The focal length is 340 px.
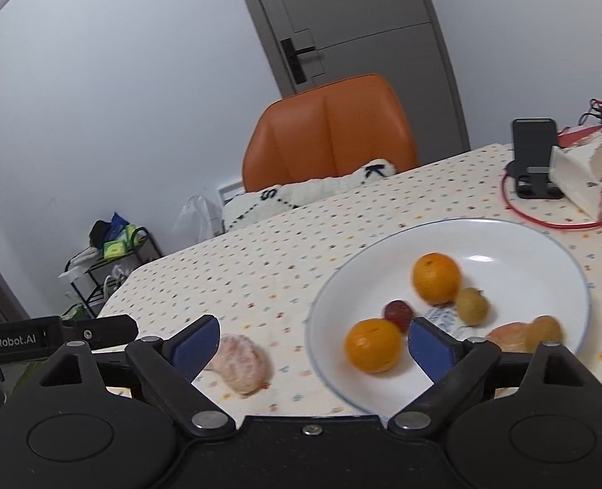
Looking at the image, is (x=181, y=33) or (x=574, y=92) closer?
(x=574, y=92)

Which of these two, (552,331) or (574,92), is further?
(574,92)

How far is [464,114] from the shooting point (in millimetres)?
1604

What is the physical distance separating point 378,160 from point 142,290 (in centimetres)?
54.4

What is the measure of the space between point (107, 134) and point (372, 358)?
199.5 cm

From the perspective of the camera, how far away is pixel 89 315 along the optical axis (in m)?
1.97

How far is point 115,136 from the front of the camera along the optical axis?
5.542 ft

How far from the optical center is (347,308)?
0.28m

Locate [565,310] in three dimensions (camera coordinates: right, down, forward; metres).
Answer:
(0.177, 0.046, 0.180)

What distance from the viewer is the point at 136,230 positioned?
182.1 centimetres

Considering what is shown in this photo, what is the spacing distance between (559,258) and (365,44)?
1630mm

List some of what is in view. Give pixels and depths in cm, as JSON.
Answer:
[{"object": "white plate", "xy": [547, 256], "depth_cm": 22.0}, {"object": "tan round fruit", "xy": [545, 332], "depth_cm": 16.1}, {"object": "greenish-brown fruit", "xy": [472, 305], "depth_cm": 22.4}, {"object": "small dark red fruit", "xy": [398, 312], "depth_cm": 25.0}]

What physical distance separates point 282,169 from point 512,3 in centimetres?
98.2

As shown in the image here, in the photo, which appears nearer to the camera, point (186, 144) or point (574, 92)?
point (574, 92)

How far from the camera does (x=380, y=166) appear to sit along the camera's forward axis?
72.4cm

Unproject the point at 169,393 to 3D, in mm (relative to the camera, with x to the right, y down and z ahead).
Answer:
(-28, 32, 65)

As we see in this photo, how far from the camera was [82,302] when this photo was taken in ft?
6.42

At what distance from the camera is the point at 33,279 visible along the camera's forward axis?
7.012 feet
